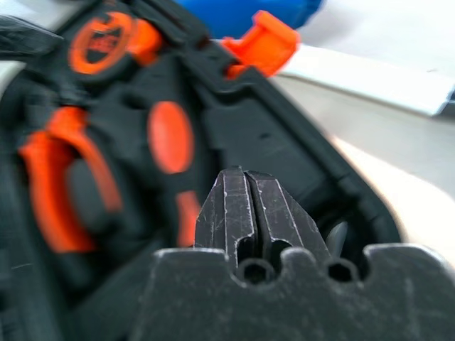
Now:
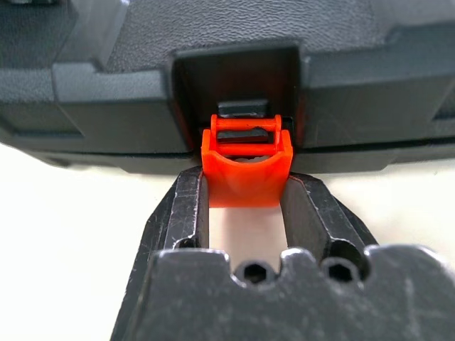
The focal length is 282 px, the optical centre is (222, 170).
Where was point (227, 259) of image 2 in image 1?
on the gripper
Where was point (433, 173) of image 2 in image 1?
out of view
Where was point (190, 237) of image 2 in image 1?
on the gripper
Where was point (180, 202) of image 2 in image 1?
on the gripper
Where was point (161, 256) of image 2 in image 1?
on the gripper
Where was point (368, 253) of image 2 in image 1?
on the gripper
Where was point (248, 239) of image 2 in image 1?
out of view
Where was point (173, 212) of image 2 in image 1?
on the gripper
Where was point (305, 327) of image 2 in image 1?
on the gripper
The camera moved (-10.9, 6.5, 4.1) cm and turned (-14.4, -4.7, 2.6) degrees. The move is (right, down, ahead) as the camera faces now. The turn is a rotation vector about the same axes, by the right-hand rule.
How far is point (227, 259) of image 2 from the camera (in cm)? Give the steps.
Same point in image 1: it moves with the camera, so can't triangulate
Estimated depth ≈ 5.7 cm
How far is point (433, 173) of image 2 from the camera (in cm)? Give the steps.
Same point in image 1: out of view, so can't triangulate
Estimated depth ≈ 10.3 cm
